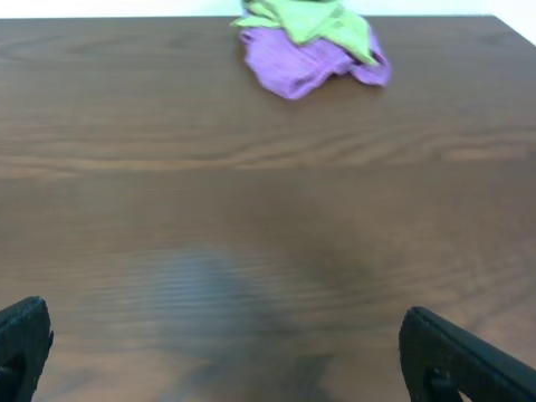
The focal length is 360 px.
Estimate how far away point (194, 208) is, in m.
0.328
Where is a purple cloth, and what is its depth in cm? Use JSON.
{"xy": [292, 67], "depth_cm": 43.6}
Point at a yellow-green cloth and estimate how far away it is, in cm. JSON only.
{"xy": [312, 20], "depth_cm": 44.8}
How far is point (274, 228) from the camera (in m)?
0.316
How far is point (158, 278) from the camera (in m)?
0.281
